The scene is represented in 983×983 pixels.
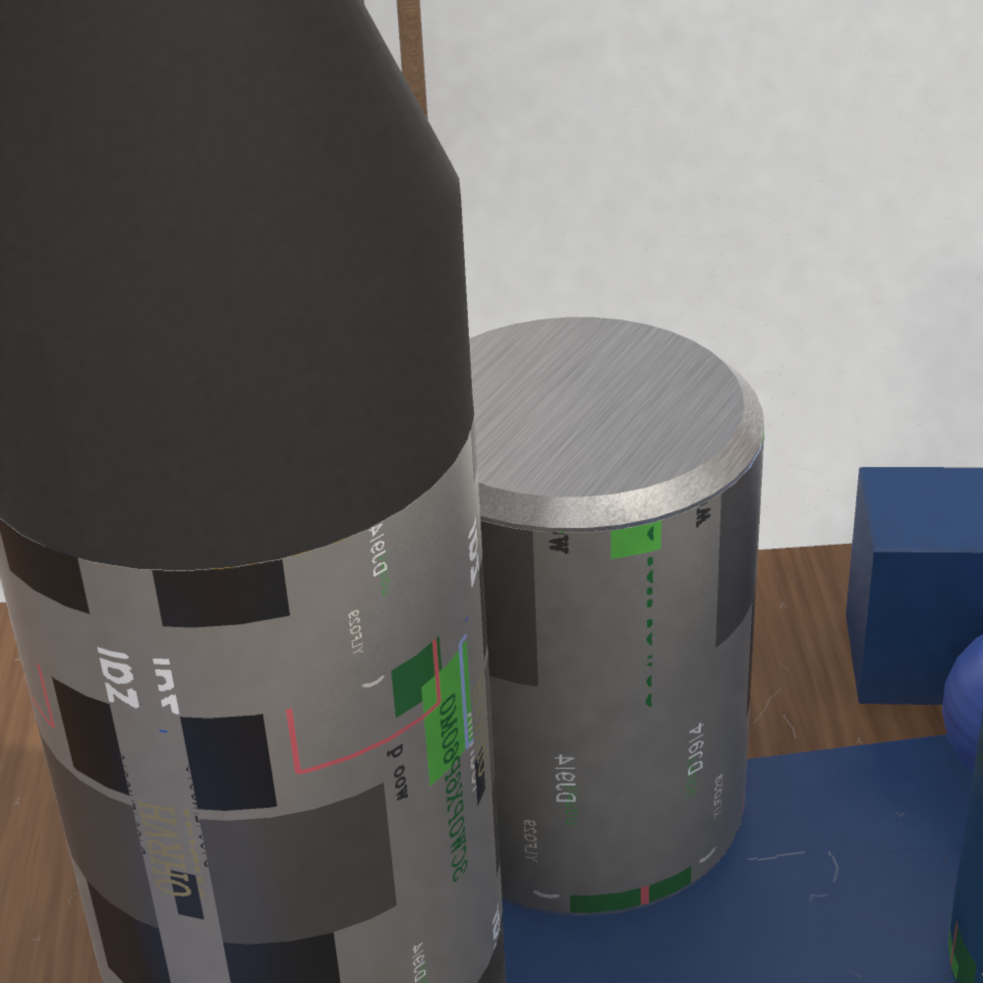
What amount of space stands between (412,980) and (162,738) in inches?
2.80

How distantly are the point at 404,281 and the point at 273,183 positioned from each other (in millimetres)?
23

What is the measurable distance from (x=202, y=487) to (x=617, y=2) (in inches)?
100.65

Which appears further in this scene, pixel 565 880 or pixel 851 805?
pixel 851 805

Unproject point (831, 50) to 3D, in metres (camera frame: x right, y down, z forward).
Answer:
(0.472, -0.613, 2.480)

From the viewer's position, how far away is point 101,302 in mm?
221

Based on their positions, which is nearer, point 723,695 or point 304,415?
point 304,415

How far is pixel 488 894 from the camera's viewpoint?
316 mm

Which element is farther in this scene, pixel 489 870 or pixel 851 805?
pixel 851 805

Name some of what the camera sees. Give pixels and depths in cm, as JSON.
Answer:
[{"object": "can", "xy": [615, 606], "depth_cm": 33.1}]

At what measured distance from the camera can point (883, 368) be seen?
1.784 metres

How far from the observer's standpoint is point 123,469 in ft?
0.765

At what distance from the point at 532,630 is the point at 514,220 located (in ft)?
5.862

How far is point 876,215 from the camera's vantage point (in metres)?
2.060

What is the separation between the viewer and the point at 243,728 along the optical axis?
259 mm

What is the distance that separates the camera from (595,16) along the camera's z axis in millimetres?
2630

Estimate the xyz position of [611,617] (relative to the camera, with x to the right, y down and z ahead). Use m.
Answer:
(0.022, 0.024, 0.333)

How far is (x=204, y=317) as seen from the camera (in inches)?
8.71
